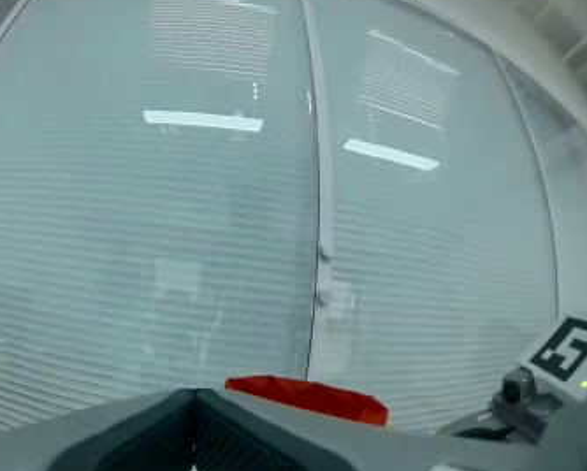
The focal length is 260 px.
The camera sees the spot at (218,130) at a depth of 60.1 centimeters.
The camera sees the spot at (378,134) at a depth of 74.8 centimeters.
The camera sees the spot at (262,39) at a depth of 72.9 centimeters.
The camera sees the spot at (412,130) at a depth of 80.1 centimeters.
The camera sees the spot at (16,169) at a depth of 40.3 centimeters.
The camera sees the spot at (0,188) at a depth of 37.7 centimeters.
